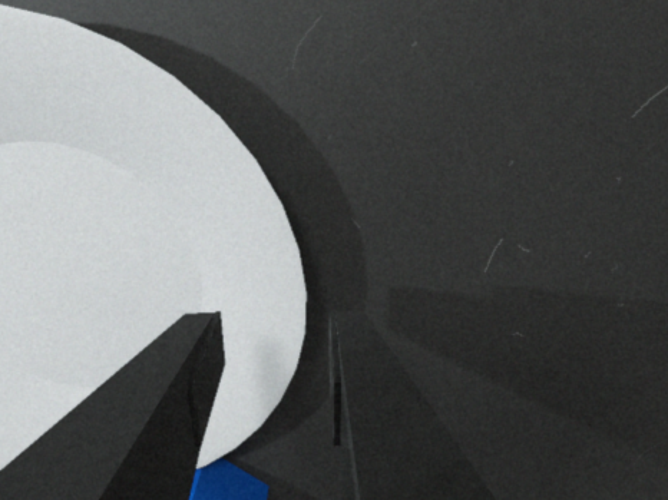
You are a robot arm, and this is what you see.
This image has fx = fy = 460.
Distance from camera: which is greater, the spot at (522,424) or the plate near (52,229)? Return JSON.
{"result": "spot at (522,424)"}
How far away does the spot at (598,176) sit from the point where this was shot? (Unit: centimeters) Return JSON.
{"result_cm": 14.9}
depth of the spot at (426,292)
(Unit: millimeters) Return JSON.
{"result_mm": 167}
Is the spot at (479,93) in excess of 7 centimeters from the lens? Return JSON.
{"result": true}
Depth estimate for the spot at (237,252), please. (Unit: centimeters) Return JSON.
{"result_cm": 14.7}
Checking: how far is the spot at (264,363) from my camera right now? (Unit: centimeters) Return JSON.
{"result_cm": 16.0}
